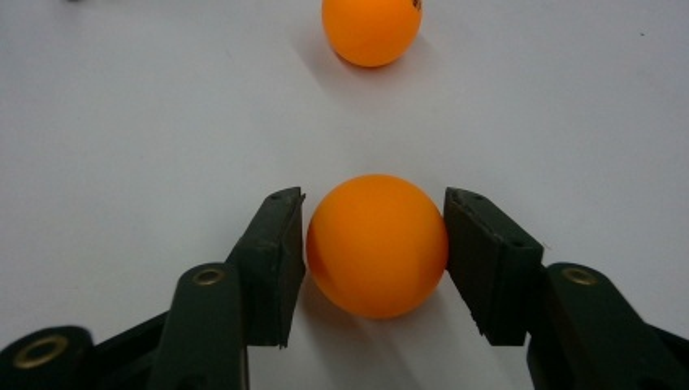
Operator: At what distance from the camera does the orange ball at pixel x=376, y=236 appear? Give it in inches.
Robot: 3
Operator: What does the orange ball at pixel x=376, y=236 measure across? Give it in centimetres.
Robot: 3
